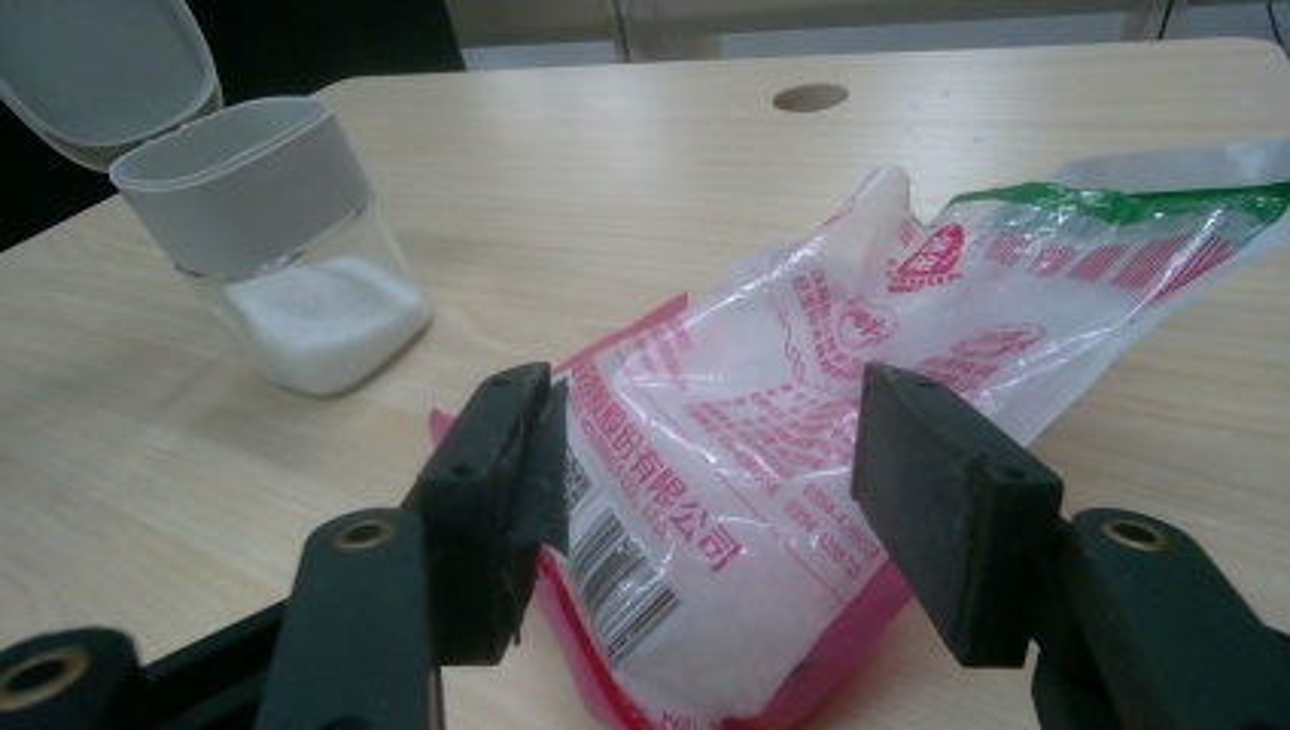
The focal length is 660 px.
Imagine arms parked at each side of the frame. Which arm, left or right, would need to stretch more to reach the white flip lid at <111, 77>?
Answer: right
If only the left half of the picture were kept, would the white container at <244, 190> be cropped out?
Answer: no
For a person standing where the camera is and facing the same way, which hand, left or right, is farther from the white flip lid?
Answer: right
